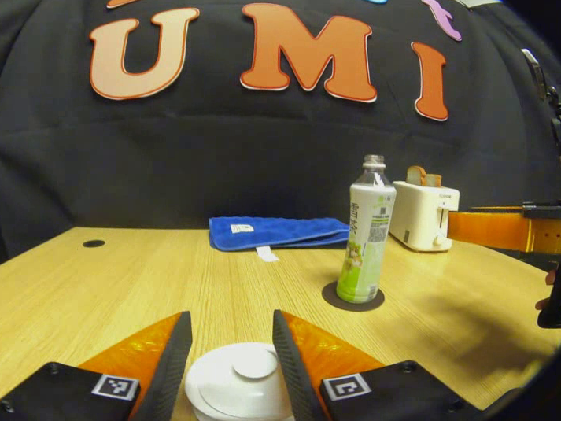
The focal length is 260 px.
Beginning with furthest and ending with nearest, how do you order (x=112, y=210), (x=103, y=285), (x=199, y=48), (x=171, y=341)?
(x=112, y=210) > (x=199, y=48) > (x=103, y=285) > (x=171, y=341)

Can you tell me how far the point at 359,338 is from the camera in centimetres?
24.8

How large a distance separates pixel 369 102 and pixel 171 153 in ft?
1.757

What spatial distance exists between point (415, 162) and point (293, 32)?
0.521m

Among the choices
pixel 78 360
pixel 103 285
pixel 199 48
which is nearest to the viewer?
pixel 78 360

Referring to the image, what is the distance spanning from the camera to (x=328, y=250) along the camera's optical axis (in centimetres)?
55.7

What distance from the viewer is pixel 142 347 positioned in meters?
0.089

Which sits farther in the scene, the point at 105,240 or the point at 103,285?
the point at 105,240

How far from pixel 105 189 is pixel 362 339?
0.678m

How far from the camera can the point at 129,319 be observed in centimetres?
24.3

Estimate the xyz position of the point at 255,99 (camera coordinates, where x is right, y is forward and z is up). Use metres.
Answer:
(-0.050, 0.551, 0.303)

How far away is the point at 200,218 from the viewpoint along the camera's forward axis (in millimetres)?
633

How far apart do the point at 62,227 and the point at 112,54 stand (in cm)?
58.6

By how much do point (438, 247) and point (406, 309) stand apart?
0.304 m

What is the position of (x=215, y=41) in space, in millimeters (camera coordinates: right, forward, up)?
(-133, 481, 482)

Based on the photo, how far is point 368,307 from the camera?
0.316 meters

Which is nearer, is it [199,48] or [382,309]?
[382,309]

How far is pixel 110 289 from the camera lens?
0.992ft

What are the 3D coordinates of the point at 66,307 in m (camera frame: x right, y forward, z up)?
(-0.277, 0.222, -0.153)

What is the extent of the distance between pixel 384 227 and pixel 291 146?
381 mm

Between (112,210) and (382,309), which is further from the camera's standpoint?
(112,210)

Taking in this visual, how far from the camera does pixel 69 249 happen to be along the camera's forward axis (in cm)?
41.5

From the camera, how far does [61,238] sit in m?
0.466
